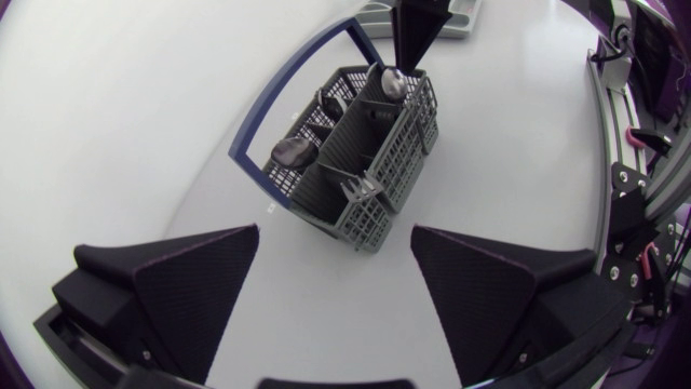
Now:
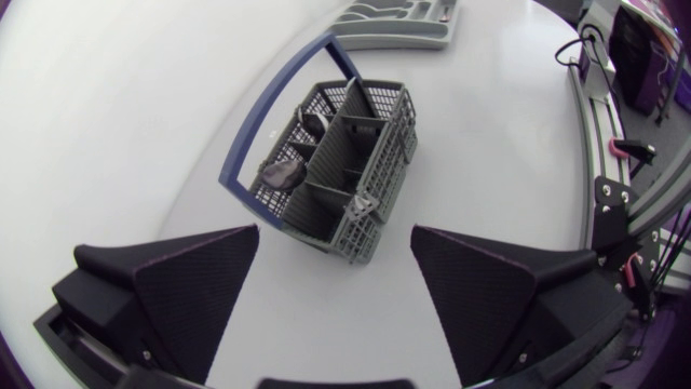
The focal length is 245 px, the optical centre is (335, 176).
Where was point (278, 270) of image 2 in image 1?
[287, 254]
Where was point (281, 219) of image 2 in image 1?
[289, 198]
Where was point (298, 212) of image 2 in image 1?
[308, 192]
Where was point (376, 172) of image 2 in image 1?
[389, 157]
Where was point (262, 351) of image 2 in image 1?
[265, 335]
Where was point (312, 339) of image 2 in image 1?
[316, 326]
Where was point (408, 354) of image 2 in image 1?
[411, 349]
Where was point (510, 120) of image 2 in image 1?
[530, 113]
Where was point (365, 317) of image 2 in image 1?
[371, 306]
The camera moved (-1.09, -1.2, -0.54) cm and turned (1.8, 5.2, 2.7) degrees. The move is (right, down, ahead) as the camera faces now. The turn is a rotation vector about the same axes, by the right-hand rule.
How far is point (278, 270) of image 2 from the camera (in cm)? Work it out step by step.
In image 1: (287, 254)
Lens distortion: too large to triangulate
Depth ≈ 36.7 cm
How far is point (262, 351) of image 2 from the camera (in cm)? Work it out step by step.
In image 1: (265, 335)
Lens distortion: too large to triangulate
Depth ≈ 30.1 cm
